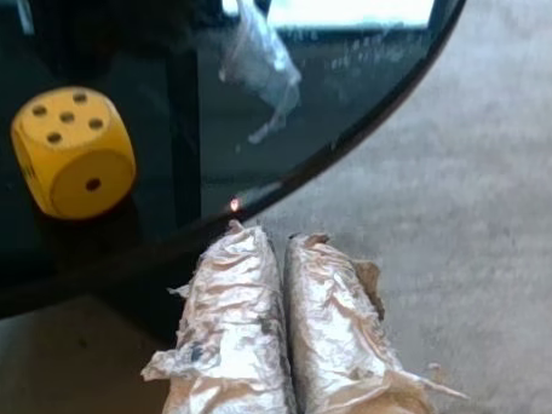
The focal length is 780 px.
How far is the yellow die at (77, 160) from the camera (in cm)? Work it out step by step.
True span ≈ 6.8 cm
Opposite edges: (53, 89), (96, 216)
Span in pixels = √((96 - 53)² + (216 - 89)²) = 134 px
Depth = focal length · true span / span in pixels = 780 · 6.8 / 134 = 39.6 cm
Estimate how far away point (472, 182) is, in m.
1.038
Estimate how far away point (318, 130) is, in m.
0.456
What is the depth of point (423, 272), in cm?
94.8
